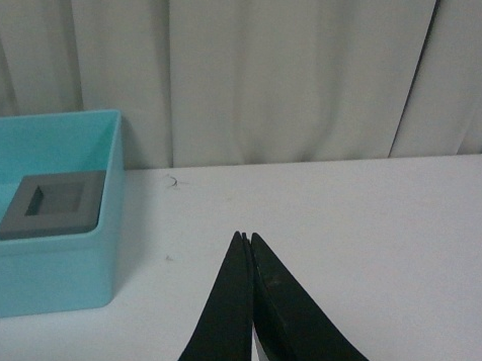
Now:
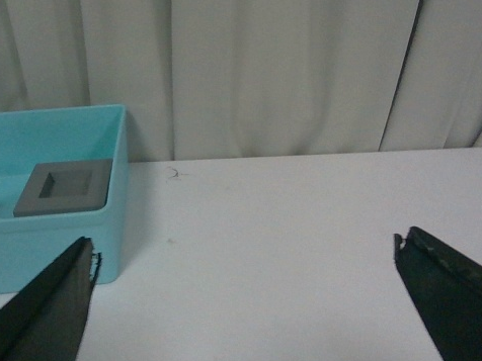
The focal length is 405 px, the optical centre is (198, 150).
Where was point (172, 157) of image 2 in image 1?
[171, 164]
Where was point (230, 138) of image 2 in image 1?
[232, 144]
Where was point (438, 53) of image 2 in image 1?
[455, 54]
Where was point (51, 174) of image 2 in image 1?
[39, 187]
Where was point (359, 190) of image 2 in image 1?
[370, 201]
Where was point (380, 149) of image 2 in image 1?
[390, 155]
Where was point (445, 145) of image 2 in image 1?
[459, 151]
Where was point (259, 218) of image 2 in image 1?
[264, 233]
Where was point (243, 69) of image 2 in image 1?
[246, 72]
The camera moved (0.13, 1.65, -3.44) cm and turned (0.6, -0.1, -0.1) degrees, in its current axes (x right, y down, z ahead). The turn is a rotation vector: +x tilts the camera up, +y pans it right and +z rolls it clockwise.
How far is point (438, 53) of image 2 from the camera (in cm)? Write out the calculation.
In image 1: (455, 54)
Lens distortion: small
With the camera's turn undone = (455, 54) rotated by (-0.6, 0.1, 0.1) degrees = (456, 59)
Disparity in x = 456 − 438 = 18 px
Pixels from centre = 456 − 198 = 258 px
Depth = (focal length × move right − pixels from centre × move ahead) ÷ disparity = (405 × 0.13 − 258 × (-3.44)) ÷ 18 = (52.65 − (-887.52)) ÷ 18 = 940.17 ÷ 18 = 52.2 cm
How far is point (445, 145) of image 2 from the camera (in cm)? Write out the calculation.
In image 1: (459, 151)
Lens distortion: small
With the camera's turn undone = (459, 151) rotated by (-0.6, 0.1, 0.1) degrees = (460, 156)
Disparity in x = 460 − 445 = 15 px
Pixels from centre = 460 − 198 = 262 px
Depth = (focal length × move right − pixels from centre × move ahead) ÷ disparity = (405 × 0.13 − 262 × (-3.44)) ÷ 15 = (52.65 − (-901.28)) ÷ 15 = 953.93 ÷ 15 = 63.6 cm
